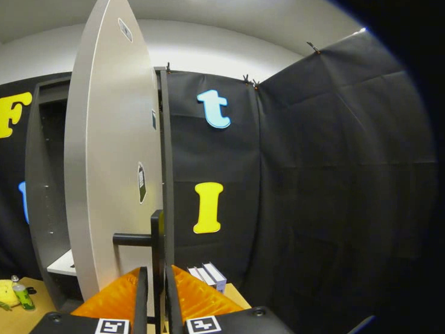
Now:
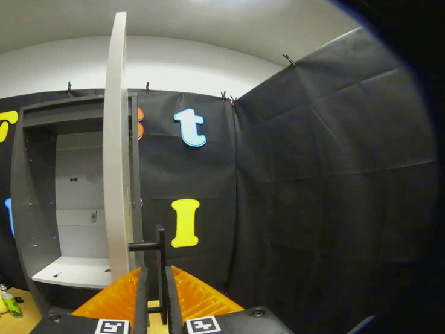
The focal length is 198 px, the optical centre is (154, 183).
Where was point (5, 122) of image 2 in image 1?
[19, 104]
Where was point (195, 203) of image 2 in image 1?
[218, 187]
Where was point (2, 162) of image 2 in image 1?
[16, 144]
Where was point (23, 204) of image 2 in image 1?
[39, 187]
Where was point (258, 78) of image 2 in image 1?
[280, 63]
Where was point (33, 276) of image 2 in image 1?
[48, 266]
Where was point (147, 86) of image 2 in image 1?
[167, 66]
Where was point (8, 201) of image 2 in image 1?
[22, 185]
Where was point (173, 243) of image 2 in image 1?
[195, 229]
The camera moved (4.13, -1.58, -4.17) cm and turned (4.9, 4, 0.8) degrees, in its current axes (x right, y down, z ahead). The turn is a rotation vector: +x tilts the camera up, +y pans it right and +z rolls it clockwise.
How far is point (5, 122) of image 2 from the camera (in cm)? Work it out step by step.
In image 1: (19, 104)
Lens distortion: too large to triangulate
Depth ≈ 83.9 cm
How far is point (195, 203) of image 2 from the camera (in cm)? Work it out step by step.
In image 1: (218, 187)
Lens distortion: small
Corrected for the turn = (218, 187) rotated by (-4.9, -4, -0.8) degrees = (203, 203)
Parallax in x = 203 − 195 = 8 px, too small to triangulate
Depth ≈ 100.2 cm
